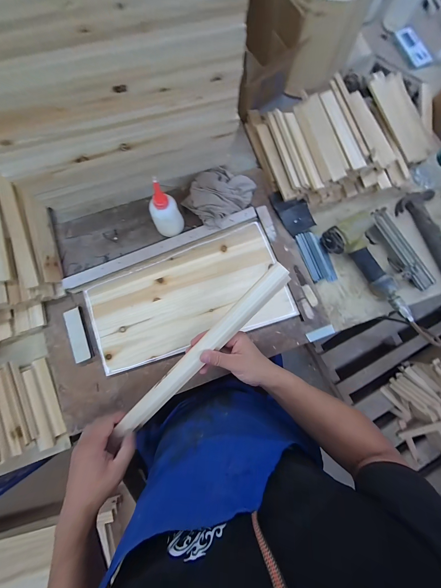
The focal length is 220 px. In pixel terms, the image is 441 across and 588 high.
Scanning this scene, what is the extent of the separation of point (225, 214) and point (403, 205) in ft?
1.437

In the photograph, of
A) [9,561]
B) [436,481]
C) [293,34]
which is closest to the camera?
[293,34]

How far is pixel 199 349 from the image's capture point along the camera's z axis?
376 millimetres

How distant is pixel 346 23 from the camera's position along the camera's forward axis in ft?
1.616

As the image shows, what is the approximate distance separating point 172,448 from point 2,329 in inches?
16.71

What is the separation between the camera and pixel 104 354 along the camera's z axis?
0.467 meters

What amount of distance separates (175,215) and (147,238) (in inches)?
3.87

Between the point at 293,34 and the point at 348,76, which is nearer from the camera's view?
the point at 293,34

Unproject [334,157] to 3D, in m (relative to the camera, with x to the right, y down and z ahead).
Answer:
(0.253, -0.301, 0.496)

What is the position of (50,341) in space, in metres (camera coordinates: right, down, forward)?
(-0.363, 0.102, 0.480)

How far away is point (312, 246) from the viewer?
0.539 meters

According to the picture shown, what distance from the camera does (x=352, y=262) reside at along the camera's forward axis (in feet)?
1.746

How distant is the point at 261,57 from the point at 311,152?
0.289 metres

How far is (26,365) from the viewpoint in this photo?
475 mm

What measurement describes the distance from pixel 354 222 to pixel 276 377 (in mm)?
369

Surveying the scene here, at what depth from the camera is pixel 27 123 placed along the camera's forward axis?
0.345 metres

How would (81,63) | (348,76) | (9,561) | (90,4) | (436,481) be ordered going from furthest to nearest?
(436,481) → (9,561) → (348,76) → (81,63) → (90,4)

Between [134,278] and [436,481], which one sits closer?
[134,278]

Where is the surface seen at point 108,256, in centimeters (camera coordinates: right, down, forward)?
(-25.8, -8.5, 51.5)

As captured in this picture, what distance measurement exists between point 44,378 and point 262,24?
3.001 feet

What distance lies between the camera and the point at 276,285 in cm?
36.0

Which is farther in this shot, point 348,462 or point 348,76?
point 348,76

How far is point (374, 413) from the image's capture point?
1.050 m
